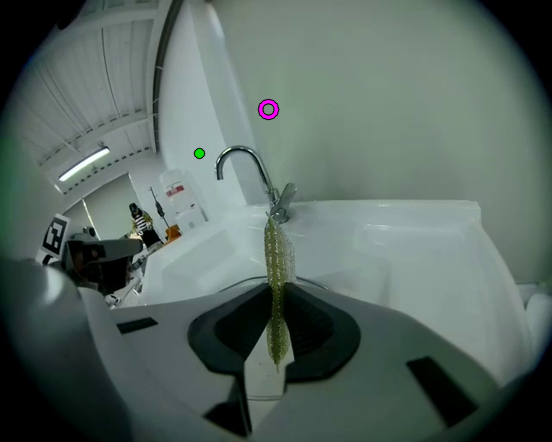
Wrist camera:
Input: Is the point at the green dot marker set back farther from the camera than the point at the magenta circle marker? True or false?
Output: True.
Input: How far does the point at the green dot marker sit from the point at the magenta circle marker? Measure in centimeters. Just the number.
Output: 57.6
